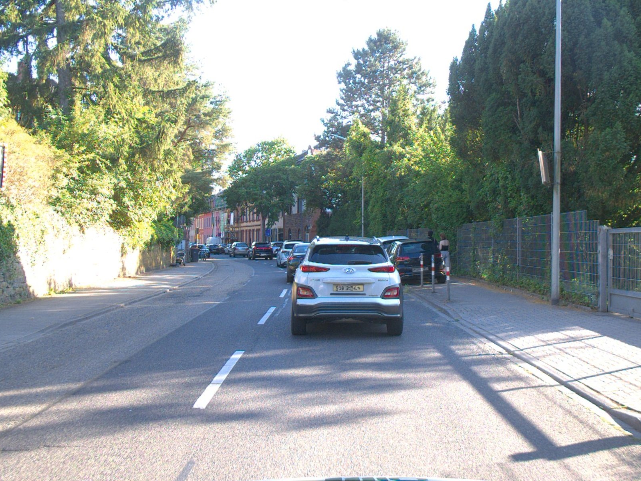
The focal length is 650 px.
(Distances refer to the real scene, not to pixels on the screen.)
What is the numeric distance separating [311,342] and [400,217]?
26.5 meters

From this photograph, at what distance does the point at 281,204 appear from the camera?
245ft

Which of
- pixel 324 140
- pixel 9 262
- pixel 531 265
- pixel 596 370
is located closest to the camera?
pixel 596 370

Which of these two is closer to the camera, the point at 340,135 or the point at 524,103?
the point at 524,103

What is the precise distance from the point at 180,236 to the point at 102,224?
732 inches

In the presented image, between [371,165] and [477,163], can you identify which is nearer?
[477,163]

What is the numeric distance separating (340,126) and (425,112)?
9.90 m

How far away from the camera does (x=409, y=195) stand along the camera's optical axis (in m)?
34.5

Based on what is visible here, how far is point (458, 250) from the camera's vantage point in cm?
2484

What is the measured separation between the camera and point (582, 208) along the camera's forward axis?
1481 cm

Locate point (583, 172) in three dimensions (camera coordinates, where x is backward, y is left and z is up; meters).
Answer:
(-14.21, -5.87, 1.45)

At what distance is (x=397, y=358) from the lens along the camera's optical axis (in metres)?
9.25

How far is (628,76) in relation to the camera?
13743 mm

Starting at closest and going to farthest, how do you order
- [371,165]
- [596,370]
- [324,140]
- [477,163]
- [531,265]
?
[596,370] < [531,265] < [477,163] < [371,165] < [324,140]

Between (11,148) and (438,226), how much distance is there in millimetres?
18062

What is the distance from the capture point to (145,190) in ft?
82.6

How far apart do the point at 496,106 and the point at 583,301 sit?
675cm

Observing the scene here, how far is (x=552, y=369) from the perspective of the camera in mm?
7621

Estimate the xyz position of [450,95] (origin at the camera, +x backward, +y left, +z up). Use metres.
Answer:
(-20.73, -4.18, 4.45)

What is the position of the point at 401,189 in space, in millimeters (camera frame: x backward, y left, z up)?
(-36930, -4640, 2792)

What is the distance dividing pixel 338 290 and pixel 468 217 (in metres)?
15.4

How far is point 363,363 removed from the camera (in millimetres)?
8117
